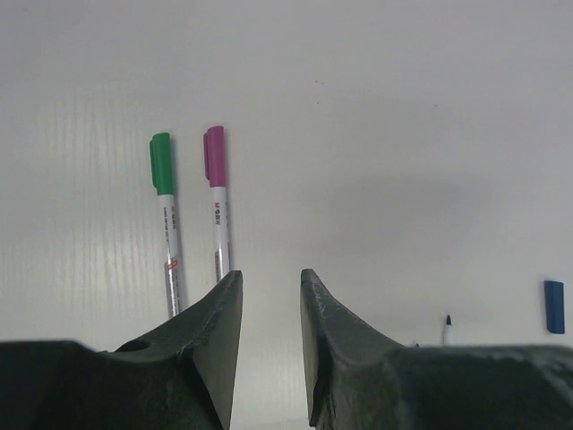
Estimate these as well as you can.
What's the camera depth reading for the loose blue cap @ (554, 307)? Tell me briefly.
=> Roughly 27.0 cm.
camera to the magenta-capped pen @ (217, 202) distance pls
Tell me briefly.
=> About 23.8 cm.
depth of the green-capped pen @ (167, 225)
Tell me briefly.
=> 22.8 cm.
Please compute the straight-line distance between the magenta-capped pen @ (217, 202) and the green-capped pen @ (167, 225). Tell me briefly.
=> Estimated: 3.6 cm.
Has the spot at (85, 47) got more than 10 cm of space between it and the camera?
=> yes
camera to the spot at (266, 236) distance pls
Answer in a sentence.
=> I'd estimate 24.7 cm.
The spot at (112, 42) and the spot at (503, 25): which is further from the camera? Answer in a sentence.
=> That's the spot at (503, 25).
